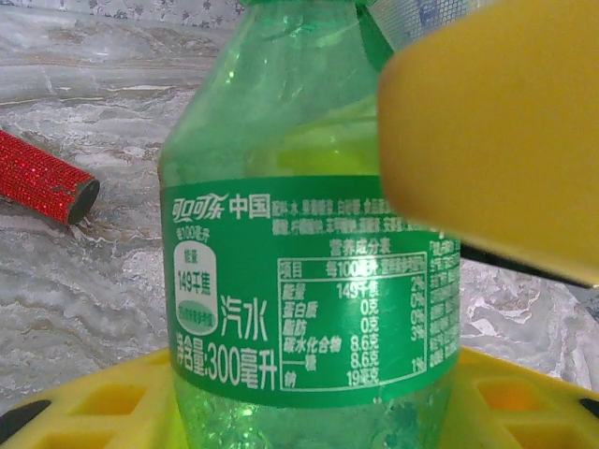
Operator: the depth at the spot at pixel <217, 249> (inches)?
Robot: The spot at pixel <217, 249> sits about 2.0 inches away.
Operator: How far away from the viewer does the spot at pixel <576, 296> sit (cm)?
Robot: Around 53.9 centimeters.
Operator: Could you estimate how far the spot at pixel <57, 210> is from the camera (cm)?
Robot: Roughly 24.3 centimeters.
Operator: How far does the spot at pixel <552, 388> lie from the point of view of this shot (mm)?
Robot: 65 millimeters from the camera.
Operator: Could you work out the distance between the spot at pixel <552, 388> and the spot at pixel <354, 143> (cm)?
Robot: About 5.7 centimeters, straight-line.
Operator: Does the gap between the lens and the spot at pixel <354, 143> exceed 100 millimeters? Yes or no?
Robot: No
